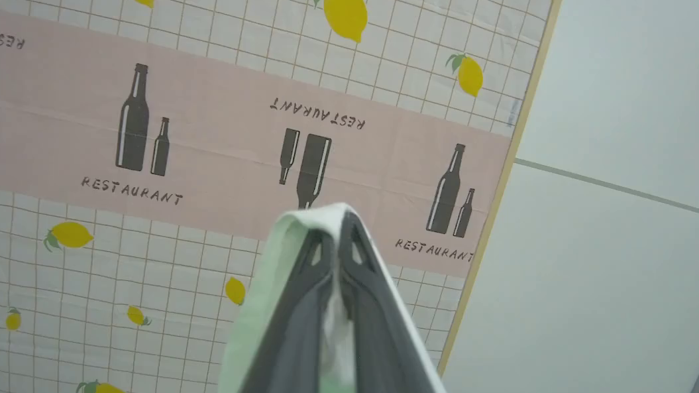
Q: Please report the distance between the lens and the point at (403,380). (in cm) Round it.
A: 6 cm
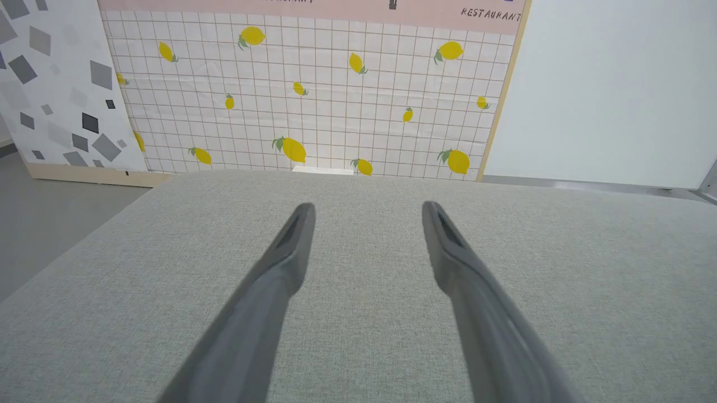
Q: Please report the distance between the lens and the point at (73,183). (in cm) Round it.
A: 105 cm
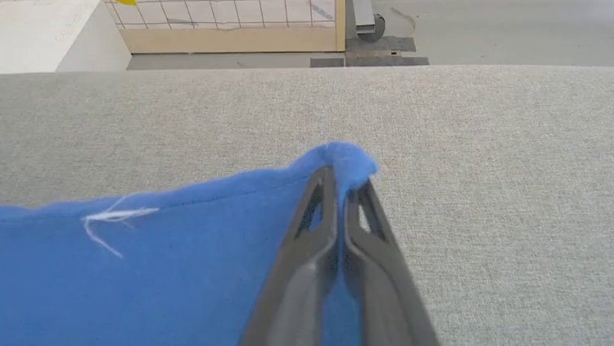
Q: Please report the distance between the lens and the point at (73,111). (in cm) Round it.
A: 29 cm
